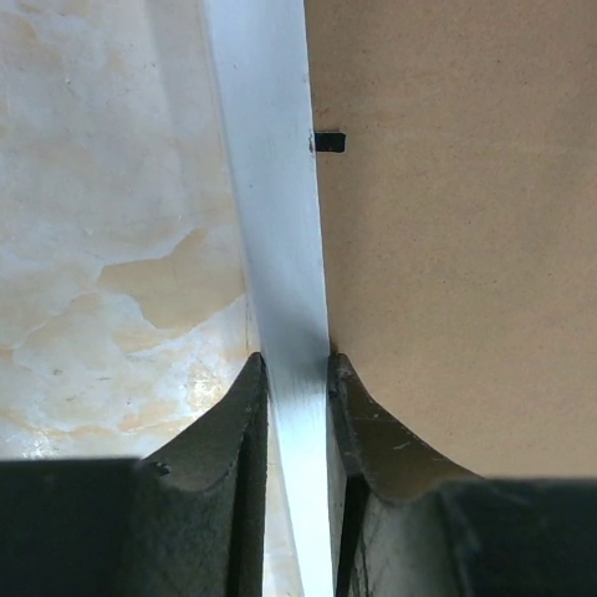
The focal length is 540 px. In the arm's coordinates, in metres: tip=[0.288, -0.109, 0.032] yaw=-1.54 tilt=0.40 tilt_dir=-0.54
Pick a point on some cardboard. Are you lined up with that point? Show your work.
Cardboard: at (571, 185)
Spot straight below the gripper: (294, 353)
Offset right in the image ≈ 0.075 m
Offset up in the image ≈ 0.046 m
Image right, in the arm's axes = (cos(yaw), sin(yaw)) = (cos(-1.54), sin(-1.54)) = (0.031, -1.000)
Image up, in the arm's axes = (-sin(yaw), cos(yaw)) = (1.000, 0.031)
Move = offset right * image right + offset up * image up = 0.075 * (0.031, -1.000) + 0.046 * (1.000, 0.031) = (0.048, -0.074) m
Goal = tip + move = (0.288, -0.109) + (0.048, -0.074) = (0.336, -0.183) m
Length of the move = sqrt(0.048^2 + (-0.074)^2) = 0.088 m
Lined up (within 0.02 m)? 0.088 >= 0.02, so no
